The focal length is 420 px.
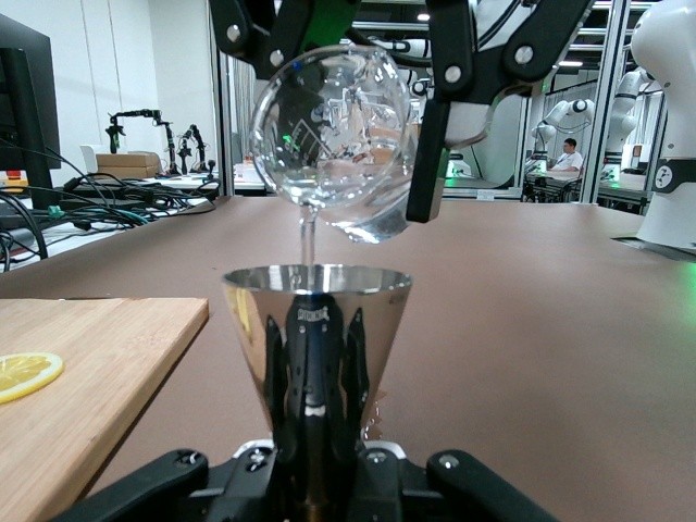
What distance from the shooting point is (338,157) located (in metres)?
0.176

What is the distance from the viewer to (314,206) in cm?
18.0

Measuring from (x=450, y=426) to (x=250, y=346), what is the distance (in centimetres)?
17.7

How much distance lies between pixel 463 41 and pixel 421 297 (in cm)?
31.1

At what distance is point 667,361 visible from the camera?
1.063 feet

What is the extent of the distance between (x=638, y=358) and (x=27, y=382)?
421 millimetres

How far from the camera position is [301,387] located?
0.100 meters

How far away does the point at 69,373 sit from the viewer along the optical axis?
0.835ft

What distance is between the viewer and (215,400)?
0.261 meters

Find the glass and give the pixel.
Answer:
[333,140]

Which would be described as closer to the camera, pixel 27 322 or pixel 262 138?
pixel 262 138

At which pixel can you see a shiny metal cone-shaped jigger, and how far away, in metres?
(317, 314), 0.097 metres

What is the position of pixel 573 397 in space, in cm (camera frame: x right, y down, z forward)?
(14.5, 8.6, 27.3)

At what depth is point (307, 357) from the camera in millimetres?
98

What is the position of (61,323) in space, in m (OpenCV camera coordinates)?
(-0.227, 0.045, 0.326)

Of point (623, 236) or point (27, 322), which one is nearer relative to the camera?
point (27, 322)

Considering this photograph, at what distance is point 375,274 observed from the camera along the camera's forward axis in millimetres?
144

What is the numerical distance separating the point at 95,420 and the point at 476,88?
0.800 ft

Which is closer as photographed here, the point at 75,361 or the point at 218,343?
the point at 75,361
